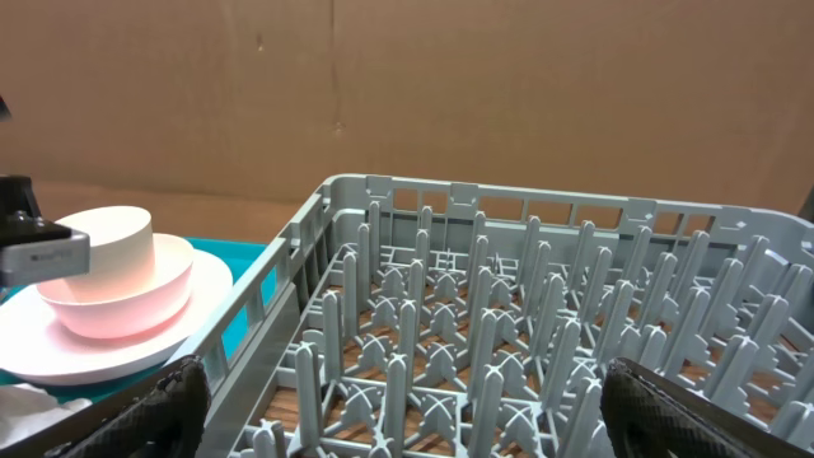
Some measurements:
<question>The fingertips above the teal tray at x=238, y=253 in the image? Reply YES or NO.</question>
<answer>NO.</answer>
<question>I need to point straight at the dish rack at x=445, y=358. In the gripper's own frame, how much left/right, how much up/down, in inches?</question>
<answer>Go 1.2 inches right and 5.8 inches down.</answer>
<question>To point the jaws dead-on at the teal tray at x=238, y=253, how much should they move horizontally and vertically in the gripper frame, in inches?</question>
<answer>It's 7.7 inches left and 6.2 inches down.</answer>
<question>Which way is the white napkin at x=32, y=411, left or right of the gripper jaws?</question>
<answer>Left, I think.</answer>
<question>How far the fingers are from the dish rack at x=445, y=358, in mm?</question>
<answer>About 229 millimetres from the dish rack at x=445, y=358.</answer>
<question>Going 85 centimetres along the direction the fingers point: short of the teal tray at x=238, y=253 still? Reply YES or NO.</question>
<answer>NO.</answer>
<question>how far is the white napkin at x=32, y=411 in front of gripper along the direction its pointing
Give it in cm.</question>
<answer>Approximately 11.3 centimetres.</answer>
